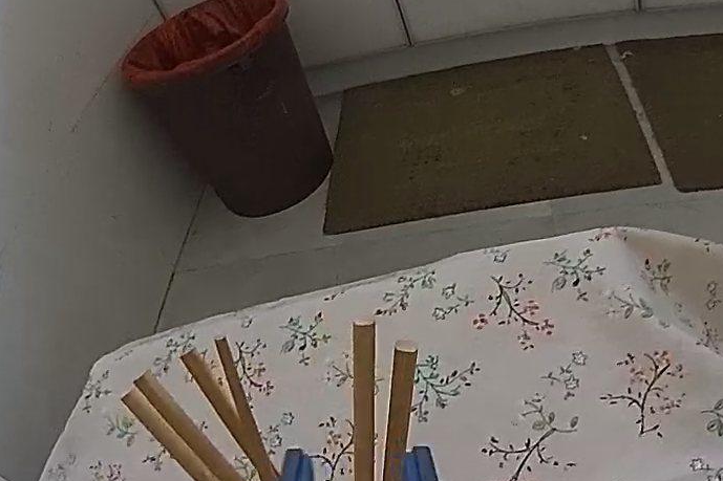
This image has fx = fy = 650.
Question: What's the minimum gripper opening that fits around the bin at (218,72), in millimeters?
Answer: 225 mm

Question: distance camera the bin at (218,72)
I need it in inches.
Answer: 31.5 in

